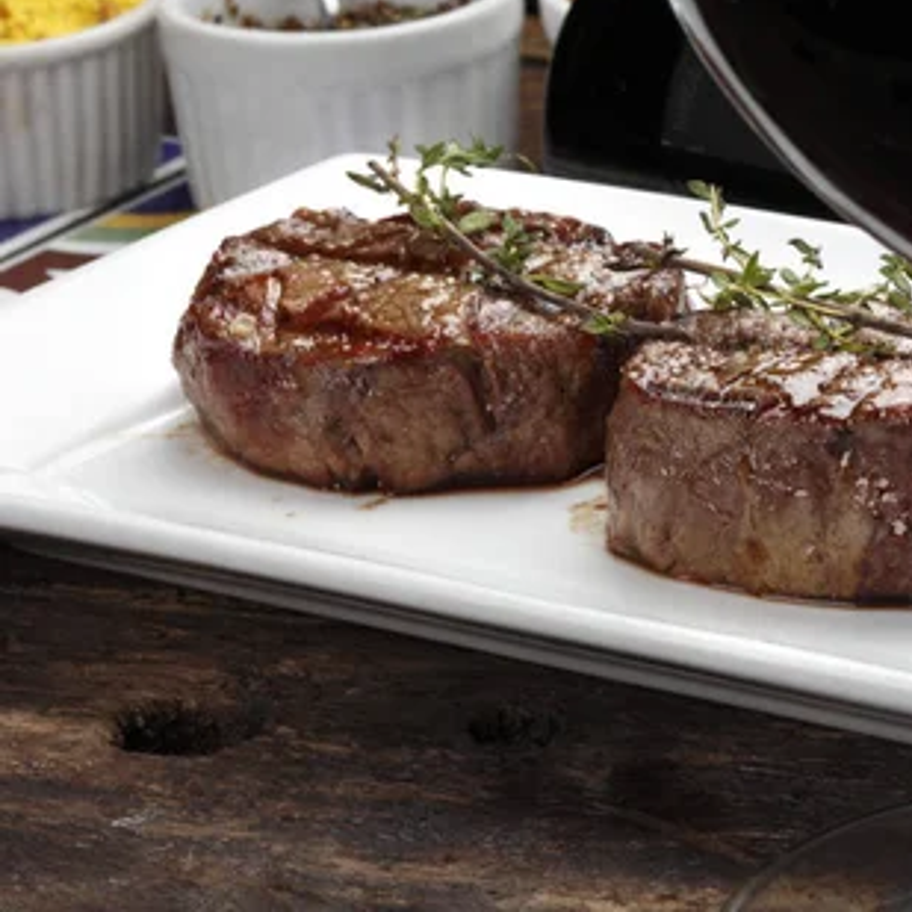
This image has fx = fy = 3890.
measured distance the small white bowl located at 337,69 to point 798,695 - 26 centimetres.
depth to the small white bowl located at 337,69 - 73 centimetres.
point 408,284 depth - 57 centimetres.
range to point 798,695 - 51 centimetres.
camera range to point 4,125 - 74 centimetres.
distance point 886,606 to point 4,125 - 28 centimetres.
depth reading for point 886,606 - 53 centimetres.
